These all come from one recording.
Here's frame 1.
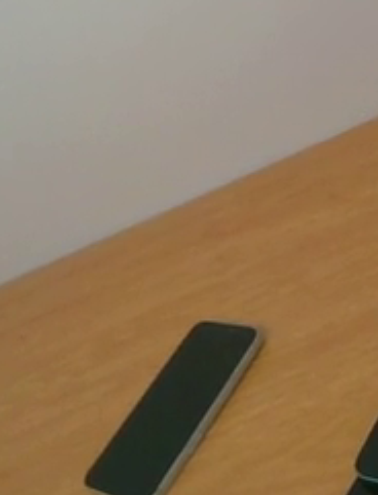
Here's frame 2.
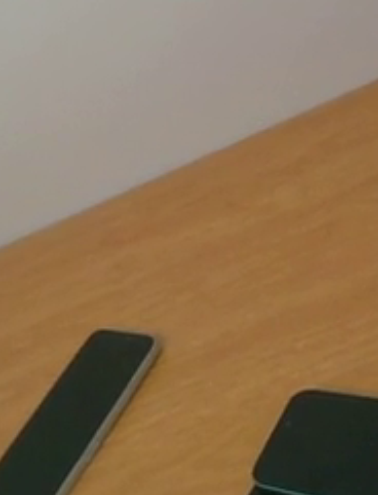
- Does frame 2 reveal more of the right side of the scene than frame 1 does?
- yes
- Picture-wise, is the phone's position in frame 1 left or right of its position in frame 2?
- right
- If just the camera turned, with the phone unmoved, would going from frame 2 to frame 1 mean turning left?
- yes
